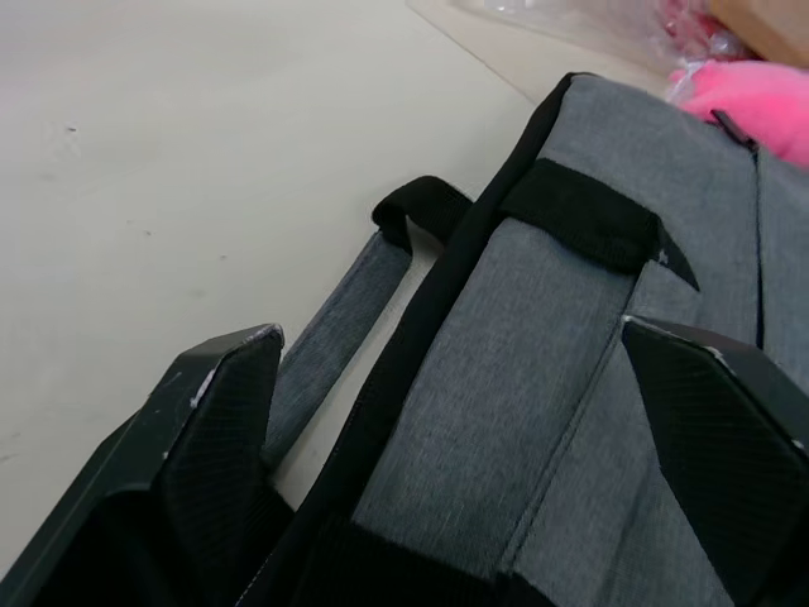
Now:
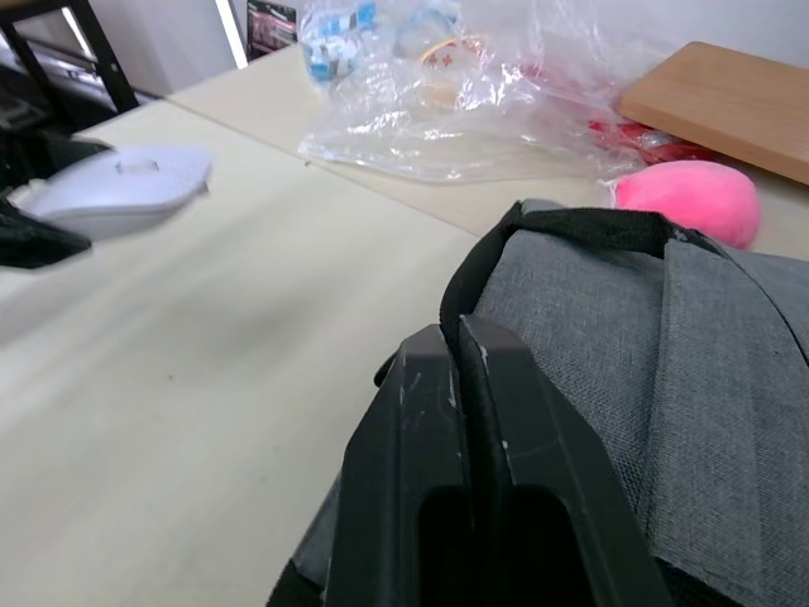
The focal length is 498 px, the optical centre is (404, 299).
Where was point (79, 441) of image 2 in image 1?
out of view
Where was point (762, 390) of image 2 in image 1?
moved
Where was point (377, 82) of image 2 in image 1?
out of view
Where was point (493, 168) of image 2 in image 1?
[541, 16]
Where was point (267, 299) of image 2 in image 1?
[232, 76]
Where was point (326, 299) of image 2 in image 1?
[316, 101]
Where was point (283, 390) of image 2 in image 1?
[245, 198]
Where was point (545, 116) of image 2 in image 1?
out of view
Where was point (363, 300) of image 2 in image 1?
[365, 117]
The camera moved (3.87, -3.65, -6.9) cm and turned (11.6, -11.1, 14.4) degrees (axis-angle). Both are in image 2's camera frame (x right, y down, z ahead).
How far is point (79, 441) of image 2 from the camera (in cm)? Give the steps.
Same point in image 1: out of view, so can't triangulate
Estimated depth ≈ 24.9 cm
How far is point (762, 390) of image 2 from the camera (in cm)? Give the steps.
Same point in image 1: it moved, so can't triangulate
Estimated depth ≈ 10.9 cm
